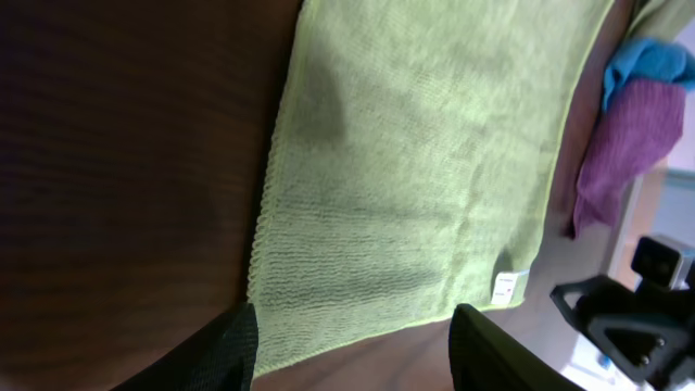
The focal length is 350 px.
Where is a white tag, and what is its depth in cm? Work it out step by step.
Position in the image: (505, 281)
Edge pixels: (499, 305), (508, 272)
Size in pixels = sqrt((508 - 499)^2 + (305 - 272)^2) = 34 px
True size: about 3.2 cm
Distance = focal length * true size / size in pixels = 350 * 3.2 / 34 = 32.9 cm
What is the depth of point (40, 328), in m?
0.086
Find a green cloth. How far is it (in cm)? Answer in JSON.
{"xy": [432, 82], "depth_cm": 18.4}
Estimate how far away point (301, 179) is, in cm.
13.5
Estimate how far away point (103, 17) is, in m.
0.082
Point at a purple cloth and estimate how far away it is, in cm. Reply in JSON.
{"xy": [637, 131], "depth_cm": 45.2}
